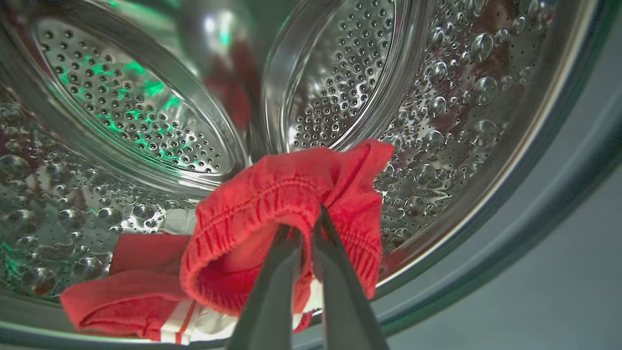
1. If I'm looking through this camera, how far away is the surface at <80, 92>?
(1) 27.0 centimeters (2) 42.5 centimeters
(1)
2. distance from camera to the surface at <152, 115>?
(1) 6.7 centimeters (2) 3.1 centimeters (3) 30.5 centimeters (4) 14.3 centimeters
(3)
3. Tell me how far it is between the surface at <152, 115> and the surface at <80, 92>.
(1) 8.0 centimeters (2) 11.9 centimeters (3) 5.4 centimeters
(1)
